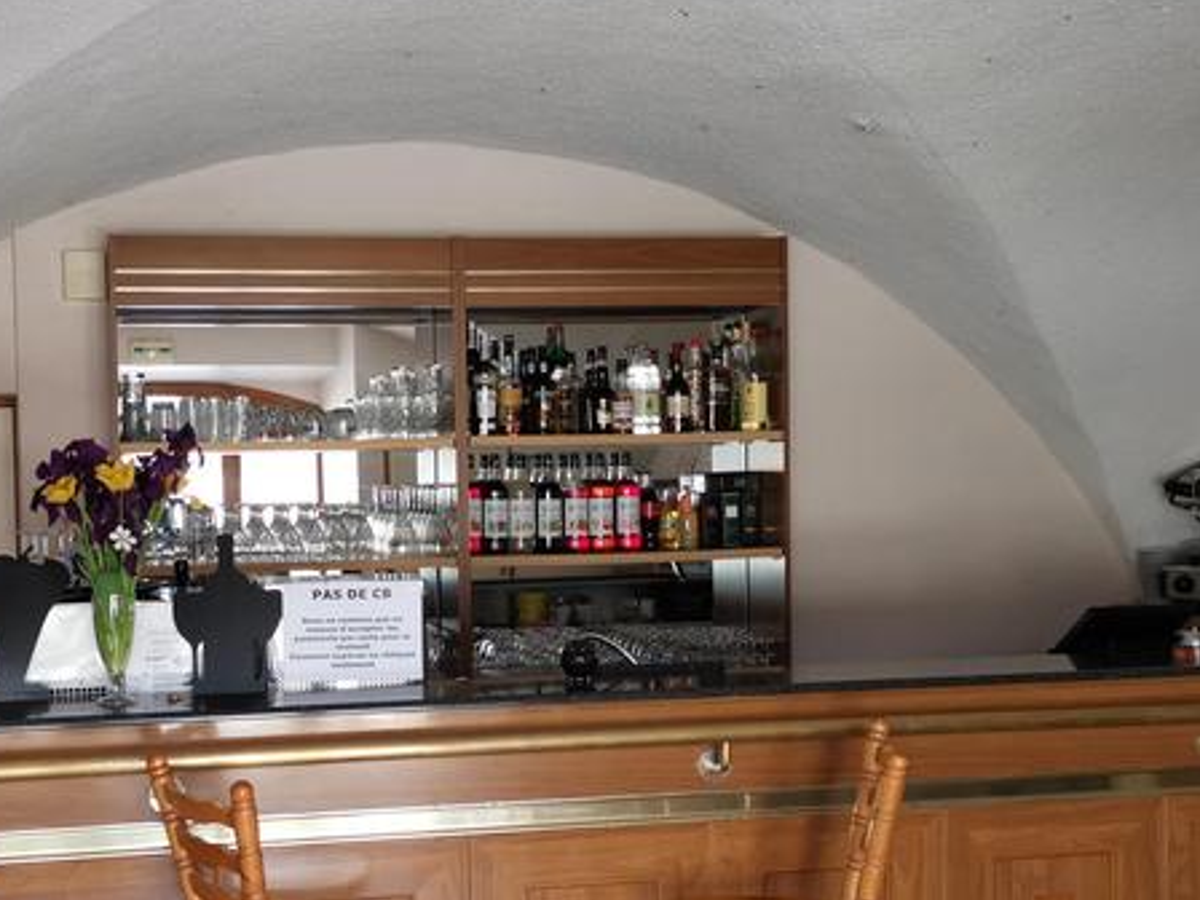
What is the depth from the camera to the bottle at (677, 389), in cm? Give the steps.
Opposite edges: (675, 345), (680, 434)
Real size parallel to the image plane ≈ 27.2 cm
Size in the image = √((680 - 675)² + (434 - 345)²) = 89 px
Focal length ≈ 1670 px
Distance = focal length × real size / size in the image = 1670 × 27.2 / 89 = 510.4 cm
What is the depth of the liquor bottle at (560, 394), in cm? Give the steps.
Opposite edges: (570, 354), (568, 434)
Real size parallel to the image plane ≈ 24.0 cm
Size in the image = √((570 - 568)² + (434 - 354)²) = 80 px
Distance = focal length × real size / size in the image = 1670 × 24.0 / 80 = 501.0 cm
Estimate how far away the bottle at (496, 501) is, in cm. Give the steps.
Opposite edges: (495, 460), (498, 553)
Real size parallel to the image plane ≈ 29.3 cm
Size in the image = √((498 - 495)² + (553 - 460)²) = 93 px
Distance = focal length × real size / size in the image = 1670 × 29.3 / 93 = 526.1 cm
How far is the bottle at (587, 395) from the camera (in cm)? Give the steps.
Opposite edges: (589, 349), (589, 434)
Real size parallel to the image plane ≈ 26.7 cm
Size in the image = 434 - 349 = 85 px
Distance = focal length × real size / size in the image = 1670 × 26.7 / 85 = 524.6 cm
